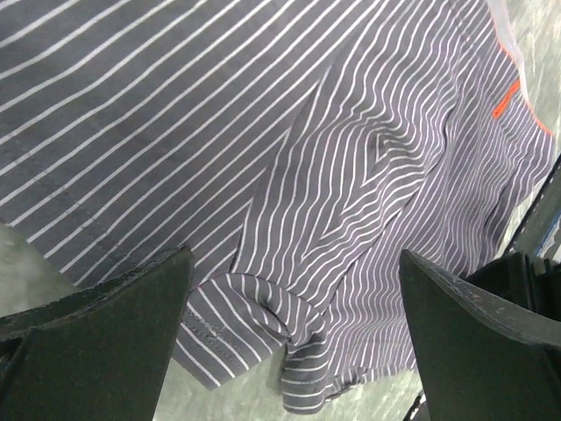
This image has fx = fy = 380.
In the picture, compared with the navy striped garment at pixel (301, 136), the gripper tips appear lower.
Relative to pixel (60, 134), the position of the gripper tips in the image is lower.
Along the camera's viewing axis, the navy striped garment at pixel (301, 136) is 6.7 in out.
